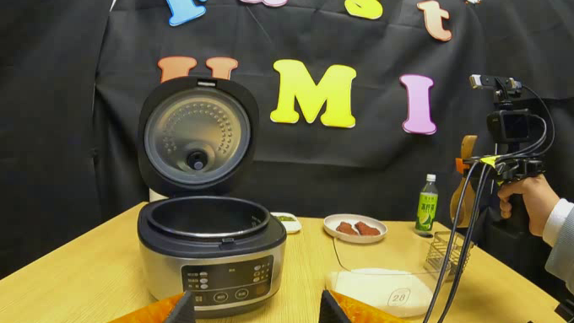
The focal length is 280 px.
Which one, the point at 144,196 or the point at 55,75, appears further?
the point at 144,196

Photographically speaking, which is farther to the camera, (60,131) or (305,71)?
(305,71)

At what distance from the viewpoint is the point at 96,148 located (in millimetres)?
891

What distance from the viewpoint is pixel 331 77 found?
1073 mm

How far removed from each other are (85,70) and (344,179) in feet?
3.877

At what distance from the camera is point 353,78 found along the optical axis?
1.083 meters

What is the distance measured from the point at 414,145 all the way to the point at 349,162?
0.314 meters

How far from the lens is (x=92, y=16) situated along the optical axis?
74.5 centimetres

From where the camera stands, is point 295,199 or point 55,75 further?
point 295,199

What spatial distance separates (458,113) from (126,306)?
1.390m

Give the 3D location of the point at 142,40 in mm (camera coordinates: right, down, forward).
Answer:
(-619, -627, 954)

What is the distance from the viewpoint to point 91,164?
33.81 inches

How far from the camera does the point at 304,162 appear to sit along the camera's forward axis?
1.086m

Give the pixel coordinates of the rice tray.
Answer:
(383, 290)

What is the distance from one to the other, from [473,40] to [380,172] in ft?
3.213

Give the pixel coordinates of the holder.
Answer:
(448,251)

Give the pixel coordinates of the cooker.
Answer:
(211, 254)

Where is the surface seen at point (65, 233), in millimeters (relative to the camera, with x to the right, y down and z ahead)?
(-804, 280, 703)

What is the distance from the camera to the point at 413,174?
108.3 centimetres

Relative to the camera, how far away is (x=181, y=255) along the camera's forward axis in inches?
12.11
